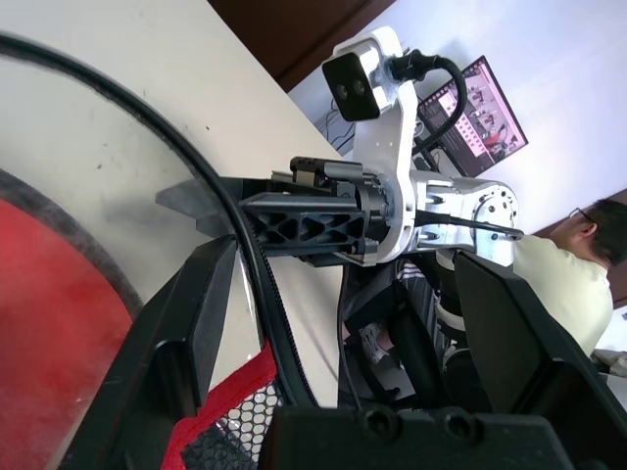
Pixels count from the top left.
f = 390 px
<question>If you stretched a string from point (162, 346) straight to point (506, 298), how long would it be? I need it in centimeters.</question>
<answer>8.0 cm</answer>
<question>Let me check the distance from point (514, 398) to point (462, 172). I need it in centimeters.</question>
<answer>215.0 cm</answer>
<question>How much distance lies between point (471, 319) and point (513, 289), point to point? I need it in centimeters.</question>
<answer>2.2 cm</answer>
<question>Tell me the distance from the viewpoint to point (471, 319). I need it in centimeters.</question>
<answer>11.4 cm</answer>
